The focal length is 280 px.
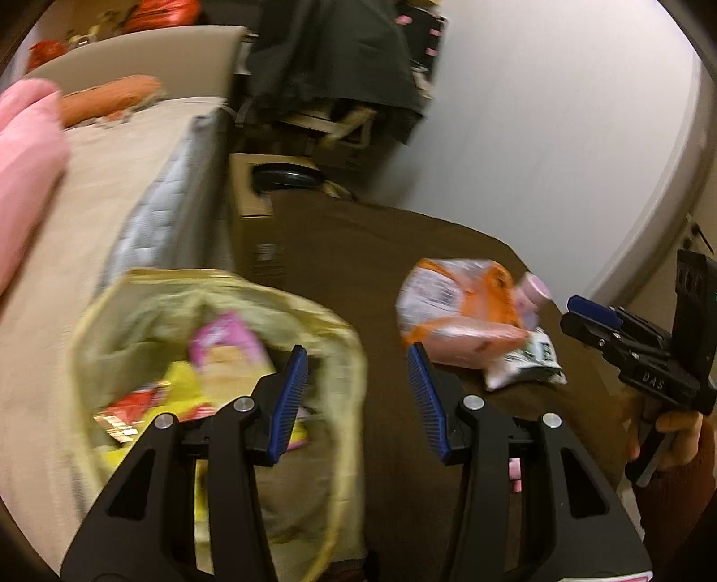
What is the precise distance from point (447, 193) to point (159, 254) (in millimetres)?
1096

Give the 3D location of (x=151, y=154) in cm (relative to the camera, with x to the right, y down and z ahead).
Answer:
(-37.0, -23.9, 35.1)

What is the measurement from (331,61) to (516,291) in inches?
32.76

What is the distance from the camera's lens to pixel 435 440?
71 mm

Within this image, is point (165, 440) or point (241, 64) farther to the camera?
point (241, 64)

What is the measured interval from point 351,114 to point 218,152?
1.805ft

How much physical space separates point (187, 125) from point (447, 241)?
58.7cm

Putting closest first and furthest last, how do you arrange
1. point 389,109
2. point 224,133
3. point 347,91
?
point 347,91 < point 389,109 < point 224,133

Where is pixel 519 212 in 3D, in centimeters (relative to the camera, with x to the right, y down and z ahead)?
(53.6, -24.3, 76.7)

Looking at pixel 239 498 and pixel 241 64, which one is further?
pixel 241 64

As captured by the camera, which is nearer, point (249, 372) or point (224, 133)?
point (249, 372)

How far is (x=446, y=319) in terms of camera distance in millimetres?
228

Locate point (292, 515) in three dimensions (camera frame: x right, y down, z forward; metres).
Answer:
(-0.041, 0.148, 0.128)

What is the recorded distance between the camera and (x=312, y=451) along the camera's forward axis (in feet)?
0.55

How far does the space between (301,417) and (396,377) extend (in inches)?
3.31

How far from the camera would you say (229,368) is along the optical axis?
7.75 inches

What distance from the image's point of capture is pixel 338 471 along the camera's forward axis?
0.507 ft

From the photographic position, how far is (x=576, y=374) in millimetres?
339

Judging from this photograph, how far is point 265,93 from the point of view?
2.403 ft

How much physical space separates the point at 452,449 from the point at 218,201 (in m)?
1.31

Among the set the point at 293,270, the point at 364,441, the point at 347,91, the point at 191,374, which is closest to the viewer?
the point at 364,441

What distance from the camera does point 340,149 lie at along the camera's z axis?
1.15m

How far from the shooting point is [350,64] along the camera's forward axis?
664mm
